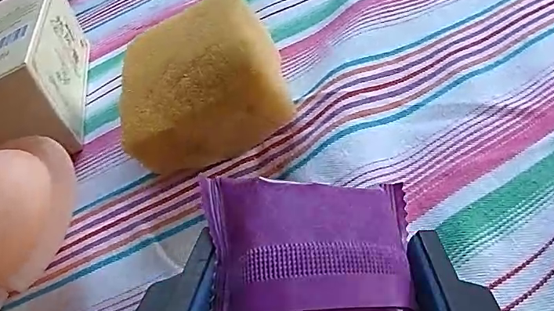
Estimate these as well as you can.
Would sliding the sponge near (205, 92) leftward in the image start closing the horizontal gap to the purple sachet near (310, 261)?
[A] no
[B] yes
[A]

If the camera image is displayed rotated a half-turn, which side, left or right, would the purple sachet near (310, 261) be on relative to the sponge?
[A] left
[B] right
[A]

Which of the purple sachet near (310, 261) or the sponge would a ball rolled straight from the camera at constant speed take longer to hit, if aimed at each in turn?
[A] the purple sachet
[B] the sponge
[B]

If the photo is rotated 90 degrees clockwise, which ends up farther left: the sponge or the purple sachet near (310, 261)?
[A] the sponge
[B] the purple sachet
[B]

